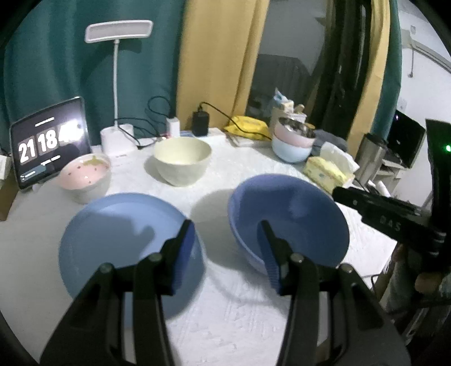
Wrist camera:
If we cropped this photo down to only its right half, would the part of the blue bowl located at x=303, y=216 still be in it? yes
Splitting the image down the middle and listing items per half, on which half's list, right or left, does the blue bowl located at x=303, y=216 not appear? left
